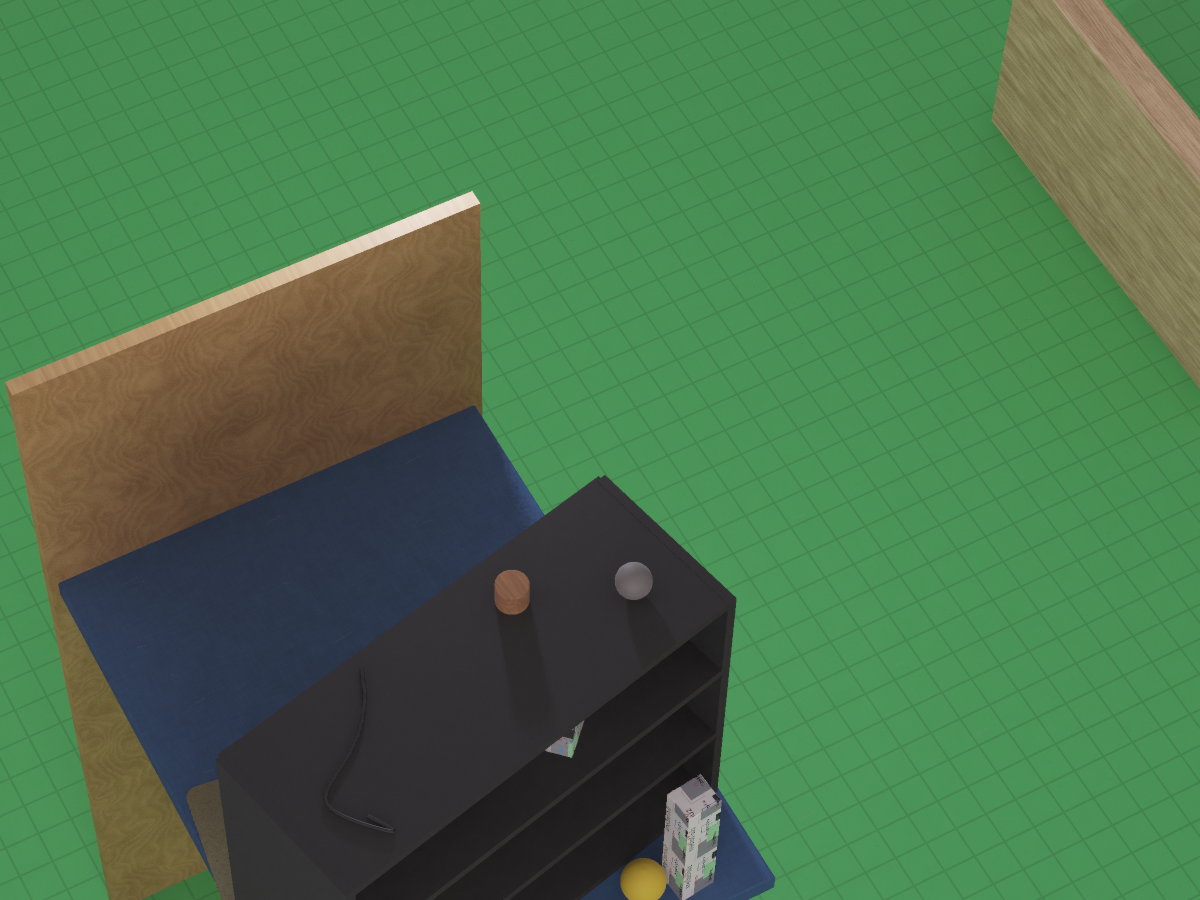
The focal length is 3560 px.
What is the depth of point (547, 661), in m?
3.686
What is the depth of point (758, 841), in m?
4.999
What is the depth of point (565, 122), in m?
5.729
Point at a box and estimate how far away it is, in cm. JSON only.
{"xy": [691, 837], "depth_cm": 388.2}
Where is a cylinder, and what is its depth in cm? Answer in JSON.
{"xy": [512, 592], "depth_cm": 369.5}
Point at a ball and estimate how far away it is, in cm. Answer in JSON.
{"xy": [643, 880], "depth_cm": 396.0}
